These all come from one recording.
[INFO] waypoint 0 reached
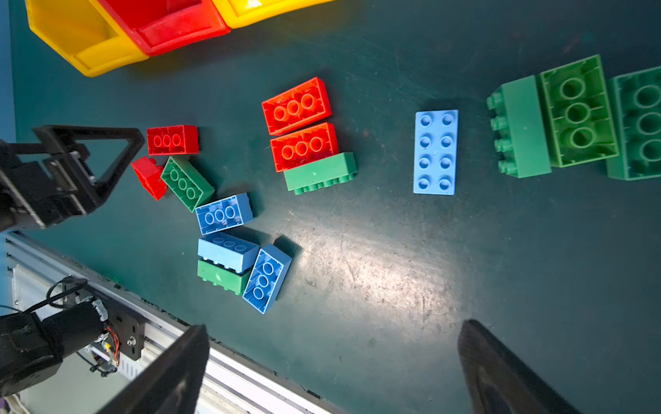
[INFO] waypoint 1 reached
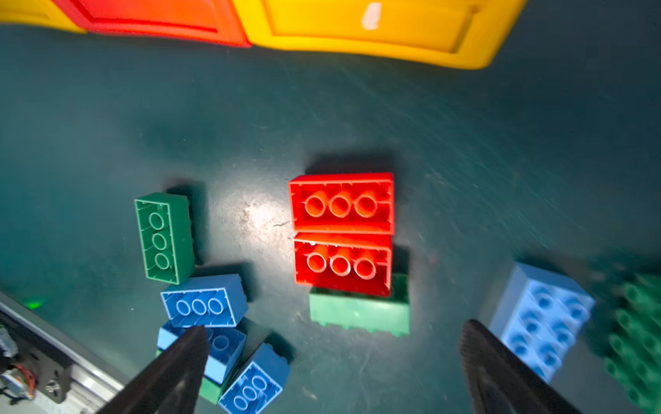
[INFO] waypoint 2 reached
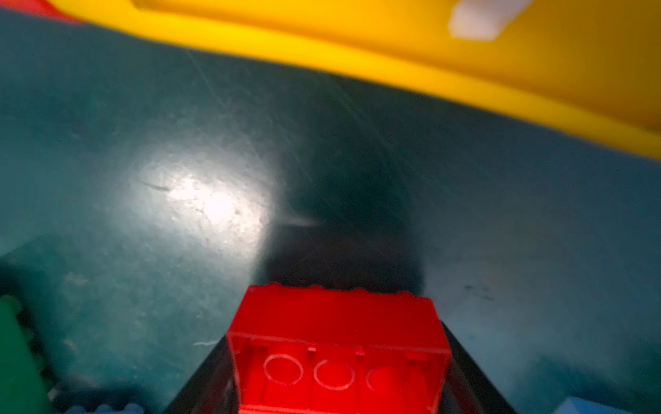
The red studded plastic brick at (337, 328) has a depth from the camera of 82 mm.
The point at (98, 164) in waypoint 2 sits 83 mm from the camera.
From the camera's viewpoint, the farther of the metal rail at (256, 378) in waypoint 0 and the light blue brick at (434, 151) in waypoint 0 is the metal rail.
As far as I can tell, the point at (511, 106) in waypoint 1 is 147 mm from the camera.
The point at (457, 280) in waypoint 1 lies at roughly 184 mm from the camera.
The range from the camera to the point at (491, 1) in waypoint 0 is 201 mm.
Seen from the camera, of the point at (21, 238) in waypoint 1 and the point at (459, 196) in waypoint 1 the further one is the point at (21, 238) in waypoint 1.
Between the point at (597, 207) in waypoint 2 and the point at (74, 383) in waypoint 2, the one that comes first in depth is the point at (597, 207) in waypoint 2.
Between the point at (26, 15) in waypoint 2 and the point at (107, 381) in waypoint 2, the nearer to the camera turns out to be the point at (26, 15) in waypoint 2.
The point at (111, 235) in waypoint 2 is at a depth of 94 mm.
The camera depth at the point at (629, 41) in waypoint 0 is 181 mm.
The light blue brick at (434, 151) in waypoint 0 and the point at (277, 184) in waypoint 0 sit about 164 mm from each other.
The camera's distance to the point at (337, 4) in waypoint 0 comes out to 240 mm.
